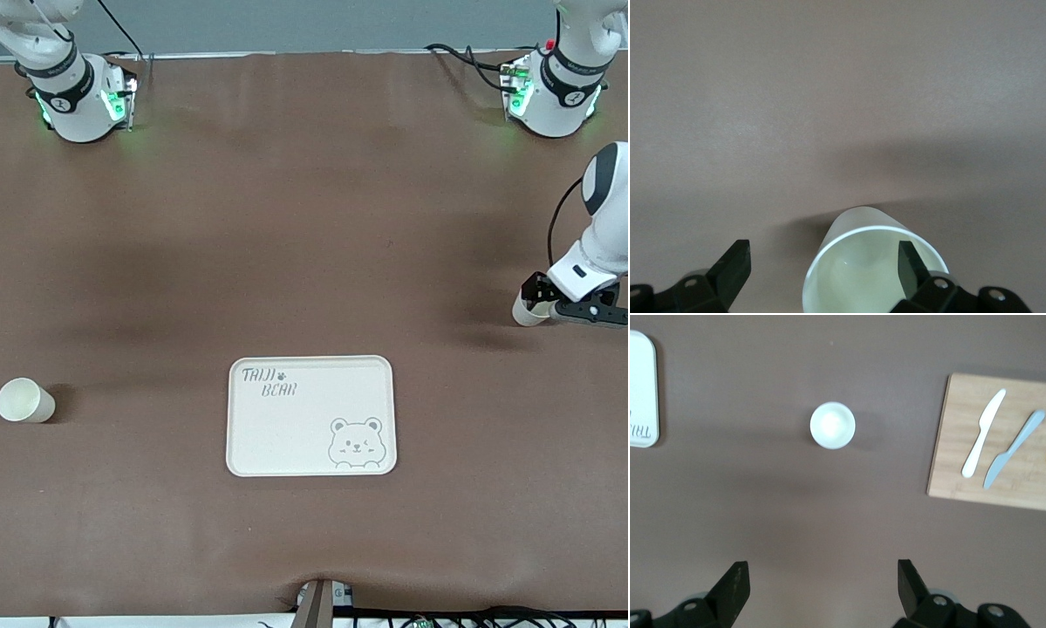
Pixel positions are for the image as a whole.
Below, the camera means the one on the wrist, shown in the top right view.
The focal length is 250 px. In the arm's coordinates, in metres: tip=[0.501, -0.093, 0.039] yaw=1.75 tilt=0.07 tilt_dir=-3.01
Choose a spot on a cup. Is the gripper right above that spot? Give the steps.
Cup: at (857, 274)
Going straight down, the gripper lands at: (828, 232)
Error right in the image ≈ 0.024 m
Error up in the image ≈ -0.032 m
Image right, in the arm's axes = (cos(yaw), sin(yaw)) = (cos(1.75), sin(1.75)) = (-0.178, 0.984)
Image up, in the arm's axes = (-sin(yaw), cos(yaw)) = (-0.984, -0.178)
Move = error right × image right + error up × image up = 0.024 × (-0.178, 0.984) + (-0.032) × (-0.984, -0.178) = (0.027, 0.029) m
Goal = tip + move = (0.501, -0.093) + (0.027, 0.029) = (0.528, -0.064) m
Distance to move = √(0.027² + 0.029²) = 0.040 m
Lined up (within 0.02 m)? 0.040 ≥ 0.02, so no
